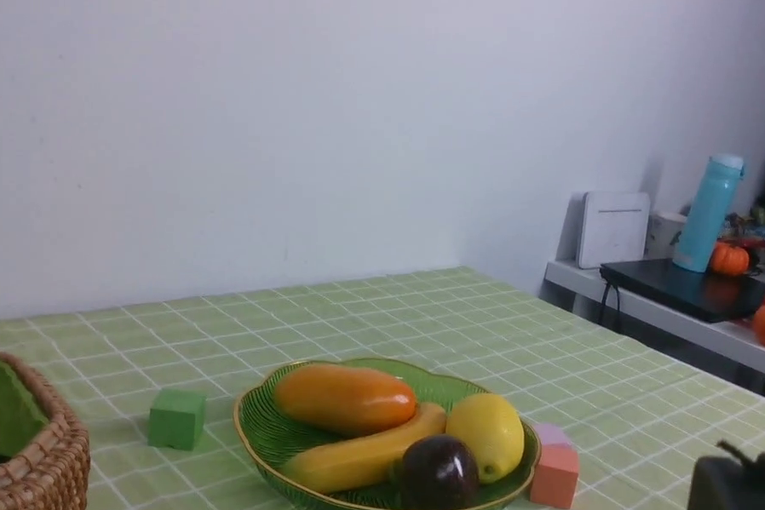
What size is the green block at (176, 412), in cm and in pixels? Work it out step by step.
True span ≈ 4.4 cm
Opposite edges: (172, 447), (180, 390)
Apparent span = √((180 - 172)² + (447 - 390)²) = 58 px
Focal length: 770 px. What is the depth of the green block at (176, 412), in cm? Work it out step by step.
Depth = focal length × true span / apparent span = 770 × 4.4 / 58 = 58.4 cm
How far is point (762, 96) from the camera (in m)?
1.698
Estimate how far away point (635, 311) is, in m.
1.268
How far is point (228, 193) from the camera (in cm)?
86.5
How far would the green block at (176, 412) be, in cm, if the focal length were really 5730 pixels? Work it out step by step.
Depth = focal length × true span / apparent span = 5730 × 4.4 / 58 = 434.7 cm
